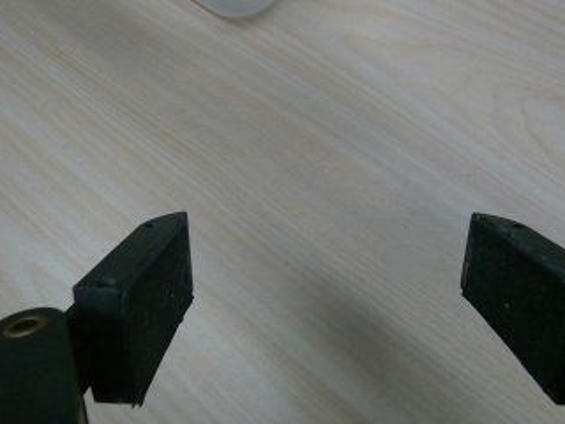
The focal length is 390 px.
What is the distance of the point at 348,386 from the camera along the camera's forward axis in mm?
145

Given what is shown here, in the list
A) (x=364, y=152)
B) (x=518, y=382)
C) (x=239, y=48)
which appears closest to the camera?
(x=518, y=382)

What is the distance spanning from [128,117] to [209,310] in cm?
10.2

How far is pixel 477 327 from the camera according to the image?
14.6 cm

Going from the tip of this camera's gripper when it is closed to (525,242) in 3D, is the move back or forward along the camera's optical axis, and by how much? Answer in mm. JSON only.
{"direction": "back", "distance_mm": 34}

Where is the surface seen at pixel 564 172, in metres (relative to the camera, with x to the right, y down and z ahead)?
(0.121, -0.017, 0.160)

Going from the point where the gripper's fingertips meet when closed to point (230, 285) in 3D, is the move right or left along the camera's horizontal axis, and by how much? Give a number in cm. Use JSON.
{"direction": "left", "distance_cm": 3.4}

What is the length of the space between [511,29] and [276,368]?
7.52 inches

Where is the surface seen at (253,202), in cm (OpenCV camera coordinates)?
(-1.3, -0.4, 17.0)

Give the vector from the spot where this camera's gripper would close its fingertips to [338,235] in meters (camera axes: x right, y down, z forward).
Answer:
(0.011, 0.004, 0.050)

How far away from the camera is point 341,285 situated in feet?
0.512

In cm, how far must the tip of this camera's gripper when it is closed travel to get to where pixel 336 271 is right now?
5.0

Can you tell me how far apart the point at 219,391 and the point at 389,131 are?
5.16 inches

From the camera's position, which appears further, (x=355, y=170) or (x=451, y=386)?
(x=355, y=170)

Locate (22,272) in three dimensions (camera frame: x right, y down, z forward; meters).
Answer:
(-0.115, 0.027, 0.171)

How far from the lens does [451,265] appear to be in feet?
0.505

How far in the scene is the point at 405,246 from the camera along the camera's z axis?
15.8 centimetres

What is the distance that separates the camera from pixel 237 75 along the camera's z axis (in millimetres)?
189

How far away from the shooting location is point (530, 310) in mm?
74

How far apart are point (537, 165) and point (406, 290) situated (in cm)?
8.0

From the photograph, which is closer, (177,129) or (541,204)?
(541,204)

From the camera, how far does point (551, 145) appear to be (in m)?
0.164

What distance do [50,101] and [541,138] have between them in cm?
23.5

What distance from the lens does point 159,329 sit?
0.261 feet

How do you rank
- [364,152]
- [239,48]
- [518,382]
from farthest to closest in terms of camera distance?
[239,48] > [364,152] > [518,382]

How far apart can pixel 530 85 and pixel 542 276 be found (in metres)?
0.141

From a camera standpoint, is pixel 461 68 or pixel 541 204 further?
pixel 461 68
